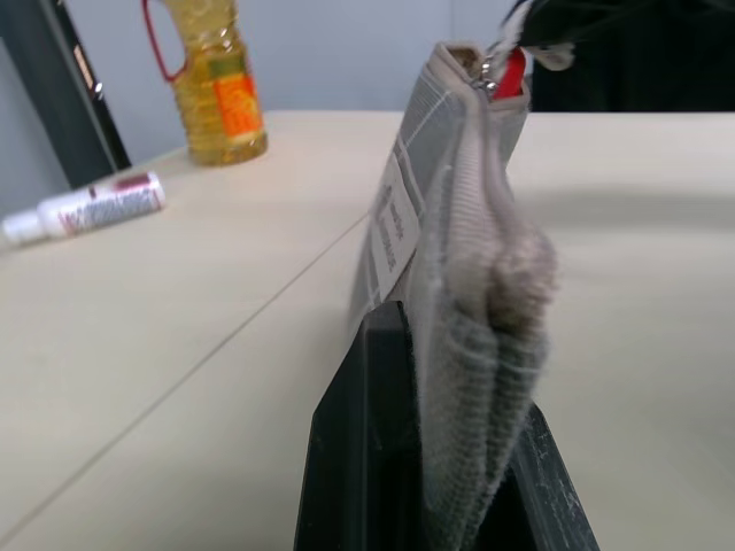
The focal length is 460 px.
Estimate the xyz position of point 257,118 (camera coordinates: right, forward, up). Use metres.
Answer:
(-0.140, 0.584, 0.204)

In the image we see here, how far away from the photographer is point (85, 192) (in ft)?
1.450

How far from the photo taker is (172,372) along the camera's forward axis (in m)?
0.253

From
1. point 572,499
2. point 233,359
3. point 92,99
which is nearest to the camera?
point 572,499

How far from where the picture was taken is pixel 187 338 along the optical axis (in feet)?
0.912

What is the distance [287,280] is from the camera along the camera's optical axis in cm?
32.1

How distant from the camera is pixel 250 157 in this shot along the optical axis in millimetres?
586

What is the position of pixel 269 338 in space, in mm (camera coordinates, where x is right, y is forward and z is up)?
(-57, 268, -36)

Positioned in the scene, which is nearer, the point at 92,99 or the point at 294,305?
the point at 294,305

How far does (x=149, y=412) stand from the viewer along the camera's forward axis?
228 millimetres

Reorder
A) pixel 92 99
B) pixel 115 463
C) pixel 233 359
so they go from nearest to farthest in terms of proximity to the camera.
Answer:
pixel 115 463, pixel 233 359, pixel 92 99

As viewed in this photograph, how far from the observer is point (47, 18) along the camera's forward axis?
2.433 feet

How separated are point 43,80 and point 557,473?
1.026 metres

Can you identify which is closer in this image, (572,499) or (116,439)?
(572,499)

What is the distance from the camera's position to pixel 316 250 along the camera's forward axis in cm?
35.2

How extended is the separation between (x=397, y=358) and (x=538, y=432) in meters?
0.023

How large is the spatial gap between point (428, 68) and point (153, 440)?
0.657 feet

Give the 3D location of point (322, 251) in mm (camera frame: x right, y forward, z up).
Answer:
(-34, 349, 19)

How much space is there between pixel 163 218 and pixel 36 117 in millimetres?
635

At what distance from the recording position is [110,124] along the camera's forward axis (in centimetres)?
84.3

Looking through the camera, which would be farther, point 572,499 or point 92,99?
point 92,99

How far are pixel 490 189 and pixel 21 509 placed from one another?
9.13 inches

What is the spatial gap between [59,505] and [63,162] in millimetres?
905
